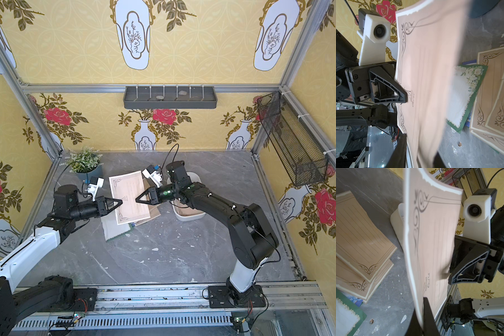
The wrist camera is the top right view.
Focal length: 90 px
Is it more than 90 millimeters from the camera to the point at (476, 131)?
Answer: Yes.
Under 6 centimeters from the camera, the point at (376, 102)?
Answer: No.
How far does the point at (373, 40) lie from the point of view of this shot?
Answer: Approximately 13.3 centimeters.
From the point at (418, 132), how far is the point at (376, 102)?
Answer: Approximately 9.0 centimeters.
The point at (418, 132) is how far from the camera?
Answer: Approximately 10.9 centimeters.
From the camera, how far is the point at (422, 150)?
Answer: Approximately 7.1 centimeters.
